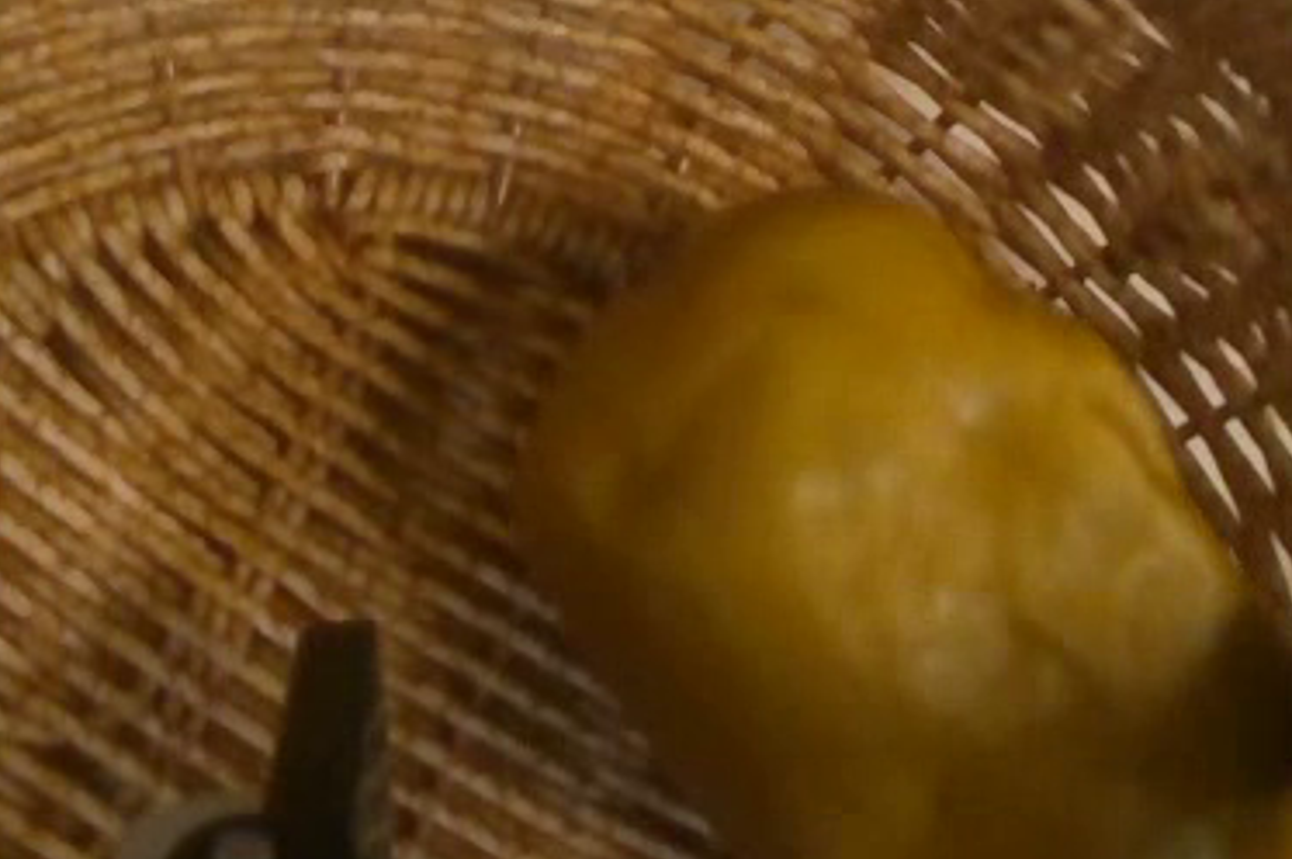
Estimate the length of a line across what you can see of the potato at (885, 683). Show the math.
Physical size: about 5.4 cm
Opposite edges: (703, 812), (1182, 475)
Size in pixels = sqrt((1182 - 703)^2 + (812 - 475)^2) = 586 px
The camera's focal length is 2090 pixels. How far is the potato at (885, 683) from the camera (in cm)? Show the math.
Depth = focal length * physical size / size in pixels = 2090 * 5.4 / 586 = 19.3 cm
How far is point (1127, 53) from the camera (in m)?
0.212
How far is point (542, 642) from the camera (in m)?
0.231
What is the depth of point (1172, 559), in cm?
18.7
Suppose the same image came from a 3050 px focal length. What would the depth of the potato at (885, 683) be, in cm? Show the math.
Depth = focal length * physical size / size in pixels = 3050 * 5.4 / 586 = 28.1 cm
